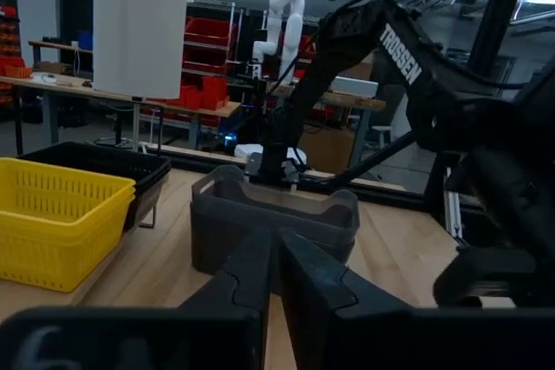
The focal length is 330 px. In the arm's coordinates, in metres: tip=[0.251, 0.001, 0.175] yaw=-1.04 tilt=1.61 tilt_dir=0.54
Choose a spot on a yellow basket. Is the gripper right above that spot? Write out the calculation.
Yellow basket: pixel (20, 222)
Where the gripper would land: below the image
Gap right in the image ≈ -0.175 m
Gap up in the image ≈ 0.133 m
Image right, in the arm's axes = (cos(yaw), sin(yaw)) = (cos(-1.04), sin(-1.04)) = (0.506, -0.862)
Image up, in the arm's axes = (-sin(yaw), cos(yaw)) = (0.862, 0.506)
Move = gap right × image right + gap up × image up = -0.175 × (0.506, -0.862) + 0.133 × (0.862, 0.506) = (0.026, 0.218) m
New position = tip + move = (0.251, 0.001) + (0.026, 0.218) = (0.277, 0.219) m
Distance to move = √(0.026² + 0.218²) = 0.220 m
Lined up (within 0.02 m)? 0.220 ≥ 0.02, so no
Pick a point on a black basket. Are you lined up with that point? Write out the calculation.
Black basket: pixel (98, 163)
Where the gripper would land: below the image
Gap right in the image ≈ -0.209 m
Gap up in the image ≈ 0.352 m
Image right, in the arm's axes = (cos(yaw), sin(yaw)) = (cos(-1.04), sin(-1.04)) = (0.506, -0.862)
Image up, in the arm's axes = (-sin(yaw), cos(yaw)) = (0.862, 0.506)
Move = gap right × image right + gap up × image up = -0.209 × (0.506, -0.862) + 0.352 × (0.862, 0.506) = (0.198, 0.358) m
New position = tip + move = (0.251, 0.001) + (0.198, 0.358) = (0.449, 0.359) m
Distance to move = √(0.198² + 0.358²) = 0.409 m
Lined up (within 0.02 m)? 0.409 ≥ 0.02, so no
